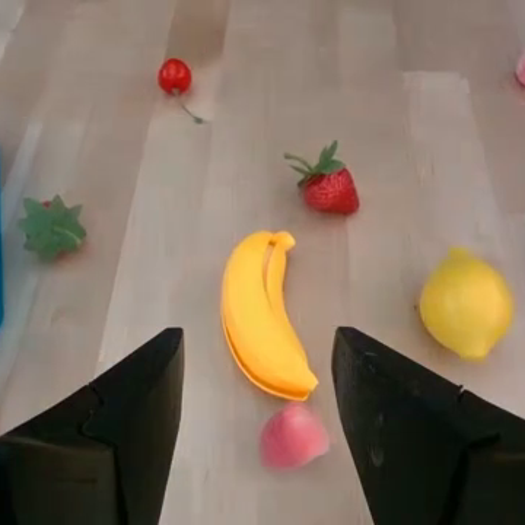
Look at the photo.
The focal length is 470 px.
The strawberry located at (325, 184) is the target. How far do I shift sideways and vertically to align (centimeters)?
Right by 5.3cm / up by 0.5cm
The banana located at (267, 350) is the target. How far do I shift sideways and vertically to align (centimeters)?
Right by 1.3cm / down by 6.1cm
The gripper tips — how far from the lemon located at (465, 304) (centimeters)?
Roughly 16.0cm
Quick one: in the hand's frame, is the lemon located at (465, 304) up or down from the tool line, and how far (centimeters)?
Down by 3.9cm
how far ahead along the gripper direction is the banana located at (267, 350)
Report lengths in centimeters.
Roughly 10.5cm
